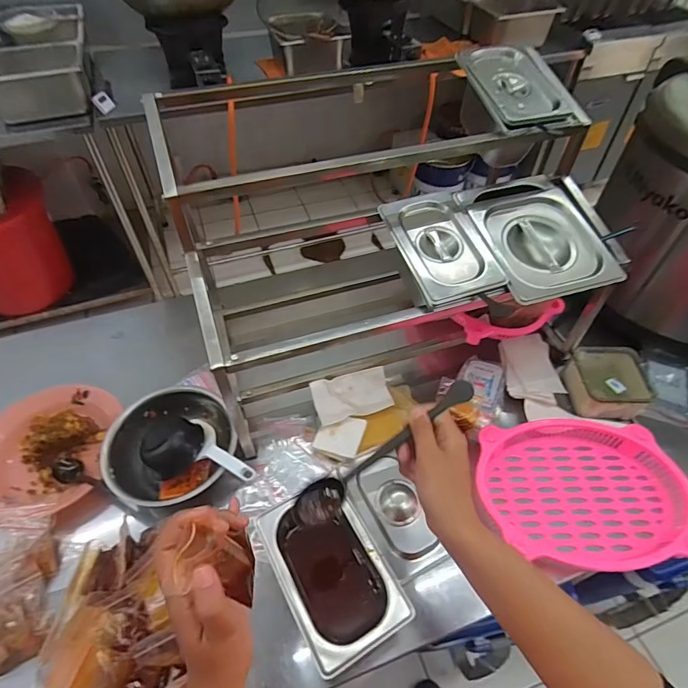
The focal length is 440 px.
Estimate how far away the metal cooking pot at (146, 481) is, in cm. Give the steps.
Edges: (101, 447), (237, 447)
Physical size ≈ 19.8 cm
Size in the image = 237 - 101 = 136 px
Distance from the camera = focal length * physical size / size in the image = 440 * 19.8 / 136 = 64.1 cm
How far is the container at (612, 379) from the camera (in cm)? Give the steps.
Edges: (563, 383), (649, 384)
Physical size ≈ 14.0 cm
Size in the image = sqrt((649 - 563)^2 + (384 - 383)^2) = 86 px
Distance from the camera = focal length * physical size / size in the image = 440 * 14.0 / 86 = 71.6 cm
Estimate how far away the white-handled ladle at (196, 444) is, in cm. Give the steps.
Edges: (142, 462), (245, 463)
Physical size ≈ 14.6 cm
Size in the image = sqrt((245 - 142)^2 + (463 - 462)^2) = 103 px
Distance from the camera = focal length * physical size / size in the image = 440 * 14.6 / 103 = 62.4 cm
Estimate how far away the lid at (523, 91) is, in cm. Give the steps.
Edges: (457, 55), (589, 124)
Physical size ≈ 21.8 cm
Size in the image = sqrt((589 - 457)^2 + (124 - 55)^2) = 149 px
Distance from the camera = focal length * physical size / size in the image = 440 * 21.8 / 149 = 64.4 cm
